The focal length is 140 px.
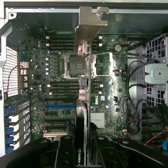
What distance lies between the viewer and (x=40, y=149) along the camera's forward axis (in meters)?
0.089

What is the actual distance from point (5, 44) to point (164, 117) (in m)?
0.390

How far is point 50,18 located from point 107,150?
0.278 m

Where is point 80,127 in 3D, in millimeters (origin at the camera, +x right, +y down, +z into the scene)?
(-4, 41, 130)

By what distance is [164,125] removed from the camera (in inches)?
13.54

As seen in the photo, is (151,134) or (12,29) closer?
(12,29)

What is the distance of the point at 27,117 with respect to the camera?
1.203ft

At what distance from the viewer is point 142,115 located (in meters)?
0.373

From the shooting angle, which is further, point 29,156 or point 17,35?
point 17,35

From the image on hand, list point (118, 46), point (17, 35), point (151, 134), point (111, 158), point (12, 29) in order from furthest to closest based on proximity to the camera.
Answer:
point (118, 46) → point (151, 134) → point (17, 35) → point (12, 29) → point (111, 158)

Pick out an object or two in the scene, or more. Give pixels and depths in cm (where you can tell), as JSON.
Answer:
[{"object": "open processor socket", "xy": [76, 64], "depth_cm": 39.8}, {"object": "green motherboard", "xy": [107, 104], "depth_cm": 40.9}, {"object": "gpu", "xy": [83, 87]}]

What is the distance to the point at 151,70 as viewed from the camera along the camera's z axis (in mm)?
336

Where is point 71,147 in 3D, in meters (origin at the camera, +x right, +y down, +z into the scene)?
(-0.008, 0.042, 0.090)

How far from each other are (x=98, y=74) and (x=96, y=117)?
12.6 cm

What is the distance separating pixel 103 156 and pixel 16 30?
296 millimetres

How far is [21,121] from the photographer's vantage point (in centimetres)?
32.3

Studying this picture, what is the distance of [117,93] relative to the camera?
0.412 metres

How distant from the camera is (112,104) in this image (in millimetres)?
411
